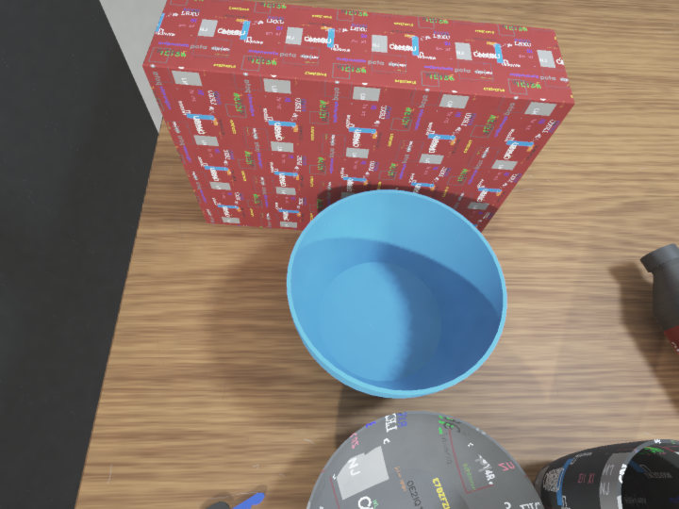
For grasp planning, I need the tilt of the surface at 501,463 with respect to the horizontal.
58°.
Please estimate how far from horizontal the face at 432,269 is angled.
67°.
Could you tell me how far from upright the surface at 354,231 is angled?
15°.
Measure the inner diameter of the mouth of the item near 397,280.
14.9 centimeters.
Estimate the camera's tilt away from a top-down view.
27°.
